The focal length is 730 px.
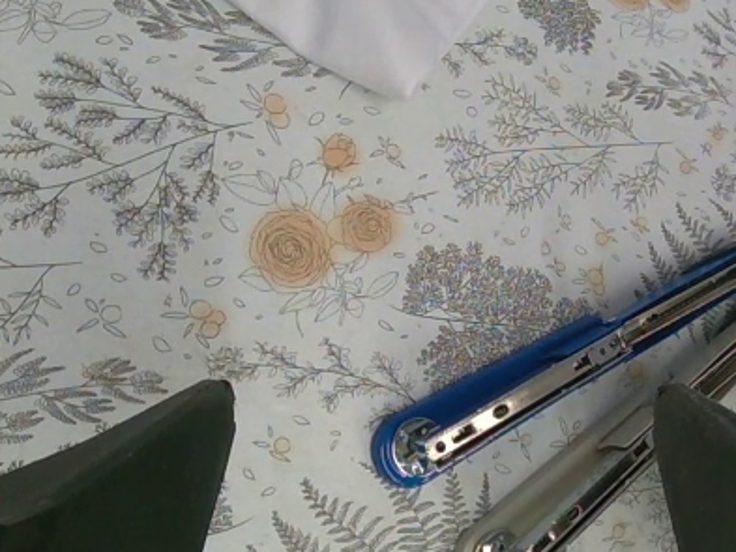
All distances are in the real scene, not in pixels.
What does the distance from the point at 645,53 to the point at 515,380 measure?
0.24m

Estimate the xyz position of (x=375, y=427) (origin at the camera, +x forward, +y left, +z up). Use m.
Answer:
(0.356, -0.004, -0.074)

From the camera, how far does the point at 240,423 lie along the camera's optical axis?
0.34 meters

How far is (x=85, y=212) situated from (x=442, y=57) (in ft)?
0.66

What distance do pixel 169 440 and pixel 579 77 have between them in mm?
381

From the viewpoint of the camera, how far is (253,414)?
0.34 meters

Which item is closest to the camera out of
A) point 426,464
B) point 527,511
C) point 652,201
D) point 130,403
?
point 130,403

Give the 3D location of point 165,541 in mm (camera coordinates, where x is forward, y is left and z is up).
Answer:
(119, 32, -43)

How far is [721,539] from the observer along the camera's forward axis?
105 millimetres

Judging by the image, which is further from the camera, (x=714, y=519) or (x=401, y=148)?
(x=401, y=148)

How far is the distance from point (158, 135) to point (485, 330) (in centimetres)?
18.6

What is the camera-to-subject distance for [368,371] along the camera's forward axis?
0.36 meters

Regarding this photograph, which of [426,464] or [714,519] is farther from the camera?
[426,464]

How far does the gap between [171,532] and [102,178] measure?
0.797 ft

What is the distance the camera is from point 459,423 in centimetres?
34.2

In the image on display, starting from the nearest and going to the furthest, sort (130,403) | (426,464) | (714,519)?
(714,519), (130,403), (426,464)

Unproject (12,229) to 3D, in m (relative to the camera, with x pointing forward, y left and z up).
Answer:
(0.319, 0.145, 0.019)

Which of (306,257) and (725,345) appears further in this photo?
(725,345)

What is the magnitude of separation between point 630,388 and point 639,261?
0.255ft

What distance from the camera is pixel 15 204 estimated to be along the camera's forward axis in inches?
12.65

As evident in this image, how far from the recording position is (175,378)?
0.33 m

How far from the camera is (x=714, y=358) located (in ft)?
1.32

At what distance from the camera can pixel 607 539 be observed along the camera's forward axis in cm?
38.9
